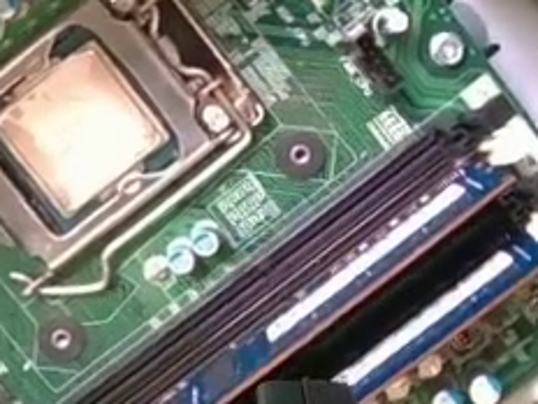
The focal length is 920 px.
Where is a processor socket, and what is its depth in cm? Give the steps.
Pixel: (121, 107)
Edges: (26, 47), (167, 210)
Apparent span = √((167 − 26)² + (210 − 47)²) = 216 px
True span ≈ 5.1 cm
Distance = focal length × true span / apparent span = 920 × 5.1 / 216 = 21.7 cm
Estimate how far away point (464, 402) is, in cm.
23.0
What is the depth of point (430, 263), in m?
0.209
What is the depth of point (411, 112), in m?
0.223
